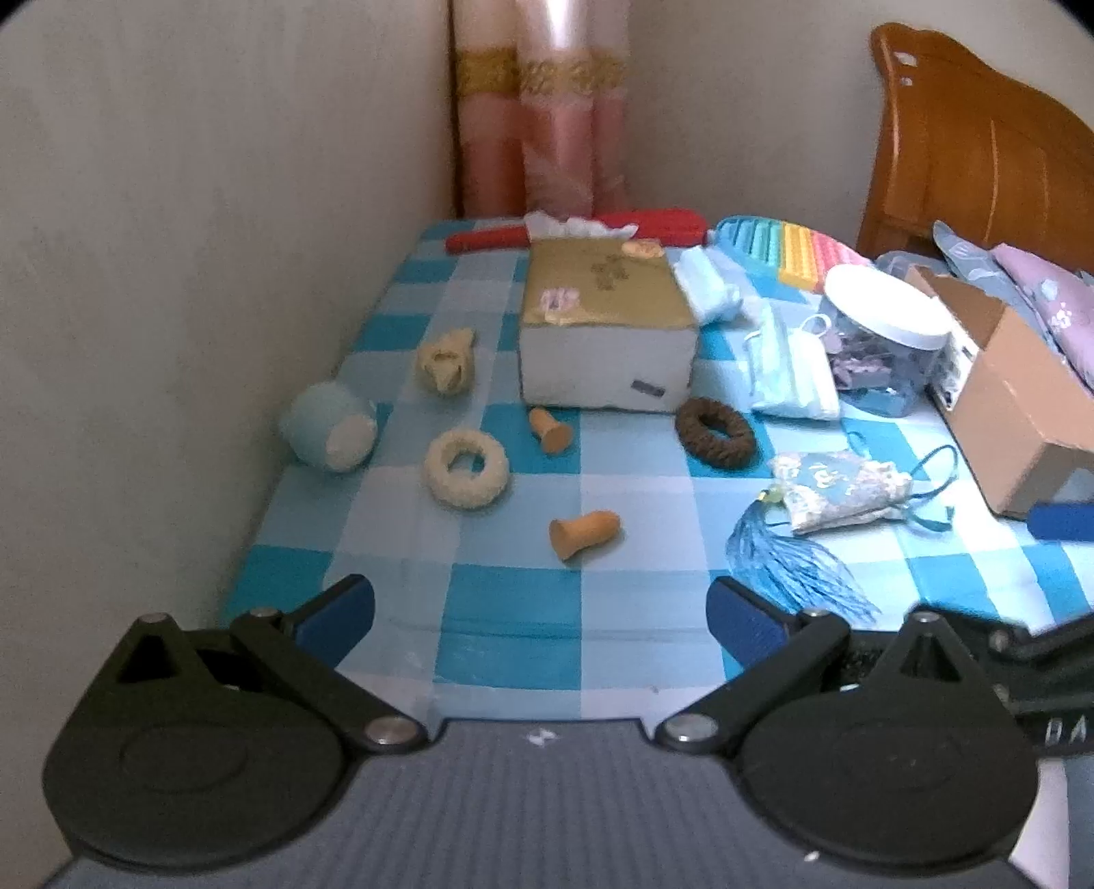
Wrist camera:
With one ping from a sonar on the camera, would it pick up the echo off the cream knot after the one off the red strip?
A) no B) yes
A
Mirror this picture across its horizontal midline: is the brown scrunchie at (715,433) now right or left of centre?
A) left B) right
B
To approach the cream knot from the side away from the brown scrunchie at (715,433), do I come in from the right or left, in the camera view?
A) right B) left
B
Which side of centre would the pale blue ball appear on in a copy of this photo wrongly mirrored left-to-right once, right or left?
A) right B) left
A
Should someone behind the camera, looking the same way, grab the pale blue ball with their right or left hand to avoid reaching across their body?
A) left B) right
A
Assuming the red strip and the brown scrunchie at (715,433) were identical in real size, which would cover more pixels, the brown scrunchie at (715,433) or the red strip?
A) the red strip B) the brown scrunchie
B
